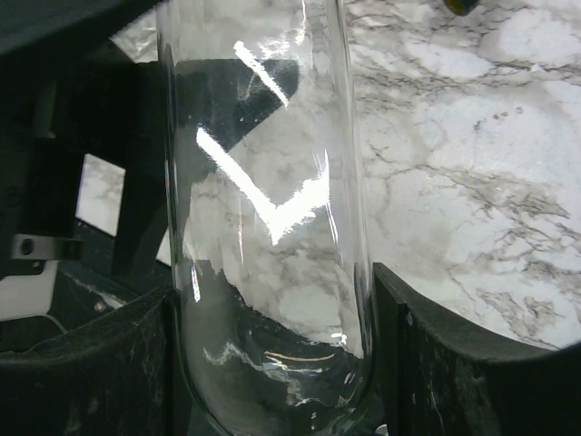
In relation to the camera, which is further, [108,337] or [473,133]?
[473,133]

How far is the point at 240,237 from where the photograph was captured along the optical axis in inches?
5.23

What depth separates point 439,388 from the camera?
0.072m

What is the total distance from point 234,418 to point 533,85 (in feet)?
1.158

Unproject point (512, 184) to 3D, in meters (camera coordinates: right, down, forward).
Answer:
(0.195, -0.029, 0.338)

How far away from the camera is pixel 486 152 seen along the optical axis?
341 mm

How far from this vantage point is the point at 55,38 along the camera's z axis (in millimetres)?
85

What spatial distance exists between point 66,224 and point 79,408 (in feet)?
0.399

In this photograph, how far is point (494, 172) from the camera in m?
0.341

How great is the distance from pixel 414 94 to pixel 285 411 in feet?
1.013

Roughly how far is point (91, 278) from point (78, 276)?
1.6 cm

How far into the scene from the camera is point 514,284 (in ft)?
1.126

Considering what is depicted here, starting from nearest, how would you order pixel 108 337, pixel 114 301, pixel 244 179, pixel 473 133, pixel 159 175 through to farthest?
pixel 108 337 → pixel 244 179 → pixel 159 175 → pixel 473 133 → pixel 114 301

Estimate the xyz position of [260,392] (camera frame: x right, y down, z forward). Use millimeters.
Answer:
(-9, 55, 123)

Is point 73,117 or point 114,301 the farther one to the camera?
point 114,301

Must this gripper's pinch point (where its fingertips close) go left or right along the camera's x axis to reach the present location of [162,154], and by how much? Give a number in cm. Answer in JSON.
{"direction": "left", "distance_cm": 5.7}

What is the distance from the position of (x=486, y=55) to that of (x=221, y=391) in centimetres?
34.7

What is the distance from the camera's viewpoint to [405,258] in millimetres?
364

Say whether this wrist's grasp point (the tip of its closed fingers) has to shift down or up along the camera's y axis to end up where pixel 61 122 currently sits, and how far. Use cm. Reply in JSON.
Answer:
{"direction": "up", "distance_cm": 5.5}

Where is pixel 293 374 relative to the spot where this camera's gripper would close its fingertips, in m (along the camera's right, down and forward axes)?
(0.001, 0.030, -0.025)

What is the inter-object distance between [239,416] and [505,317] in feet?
1.014

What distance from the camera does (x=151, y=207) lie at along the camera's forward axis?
0.177 m

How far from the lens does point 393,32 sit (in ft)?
1.157

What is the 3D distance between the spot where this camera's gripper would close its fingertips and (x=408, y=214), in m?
0.239

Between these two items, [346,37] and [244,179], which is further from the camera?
[346,37]

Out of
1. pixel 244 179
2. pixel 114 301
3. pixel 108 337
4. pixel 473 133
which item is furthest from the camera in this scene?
pixel 114 301

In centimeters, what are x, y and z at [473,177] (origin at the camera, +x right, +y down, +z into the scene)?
(16.4, -3.6, 34.5)
